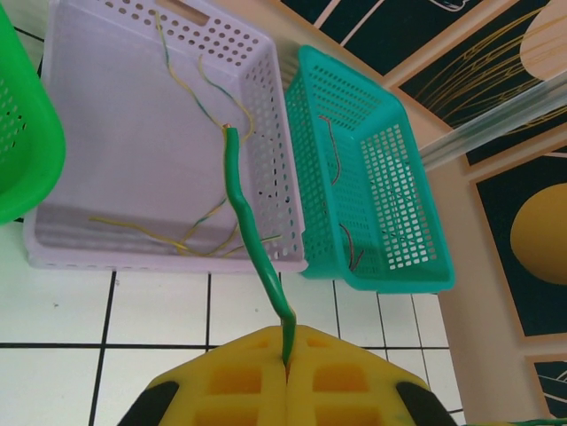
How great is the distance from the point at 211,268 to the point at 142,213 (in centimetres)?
11.4

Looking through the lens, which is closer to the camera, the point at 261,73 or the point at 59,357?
the point at 59,357

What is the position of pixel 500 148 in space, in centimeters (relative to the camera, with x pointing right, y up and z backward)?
(45.0, 13.6, -71.4)

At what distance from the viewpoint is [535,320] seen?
602 millimetres

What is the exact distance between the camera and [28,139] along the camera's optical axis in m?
0.244

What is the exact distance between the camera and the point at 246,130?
1.636ft

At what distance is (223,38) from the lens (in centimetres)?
47.3

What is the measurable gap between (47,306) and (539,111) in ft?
2.720

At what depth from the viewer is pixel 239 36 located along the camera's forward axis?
47.4 centimetres

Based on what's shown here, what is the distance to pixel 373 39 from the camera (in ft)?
1.793

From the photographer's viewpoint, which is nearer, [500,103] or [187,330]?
[187,330]

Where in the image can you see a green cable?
(241, 209)

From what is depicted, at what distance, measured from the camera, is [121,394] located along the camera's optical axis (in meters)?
0.297

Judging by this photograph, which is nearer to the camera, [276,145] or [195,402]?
[195,402]

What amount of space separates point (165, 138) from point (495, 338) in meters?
0.660

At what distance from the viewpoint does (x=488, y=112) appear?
71.0 cm

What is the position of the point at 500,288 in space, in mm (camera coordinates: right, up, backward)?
(411, -139, -655)

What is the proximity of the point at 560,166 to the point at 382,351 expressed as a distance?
0.470 metres
